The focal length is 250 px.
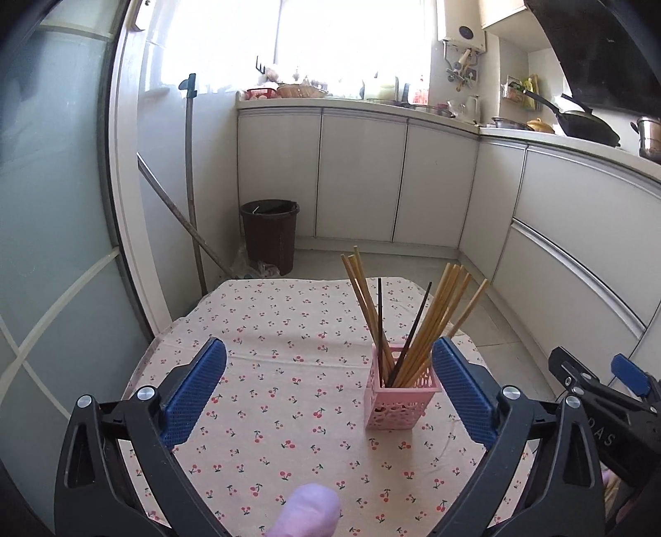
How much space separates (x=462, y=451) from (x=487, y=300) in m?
0.971

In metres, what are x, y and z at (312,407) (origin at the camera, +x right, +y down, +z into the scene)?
(-0.024, 0.195, 0.323)

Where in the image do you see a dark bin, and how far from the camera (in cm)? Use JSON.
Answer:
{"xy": [270, 234], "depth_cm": 99.5}

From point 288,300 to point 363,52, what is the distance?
5.755 feet

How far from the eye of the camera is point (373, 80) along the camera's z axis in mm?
1160

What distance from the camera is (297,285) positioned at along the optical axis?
1.921 feet

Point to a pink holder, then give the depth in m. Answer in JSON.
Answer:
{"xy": [399, 396], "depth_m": 0.251}

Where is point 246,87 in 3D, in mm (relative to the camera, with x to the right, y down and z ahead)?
(-432, -939, 1017)

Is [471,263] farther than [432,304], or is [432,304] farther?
[471,263]

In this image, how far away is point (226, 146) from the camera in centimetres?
95.3

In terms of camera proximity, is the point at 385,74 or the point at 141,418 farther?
the point at 385,74

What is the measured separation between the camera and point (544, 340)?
0.622m

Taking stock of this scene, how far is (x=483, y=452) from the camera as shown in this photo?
0.240m

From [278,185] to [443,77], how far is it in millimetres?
1405

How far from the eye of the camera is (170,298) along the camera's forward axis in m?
0.653

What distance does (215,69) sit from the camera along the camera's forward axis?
67.1 cm

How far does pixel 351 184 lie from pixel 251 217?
50.2 cm

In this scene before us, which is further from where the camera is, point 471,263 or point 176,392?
point 471,263

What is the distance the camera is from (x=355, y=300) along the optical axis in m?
0.549

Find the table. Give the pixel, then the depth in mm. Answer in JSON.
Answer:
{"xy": [268, 331], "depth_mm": 444}
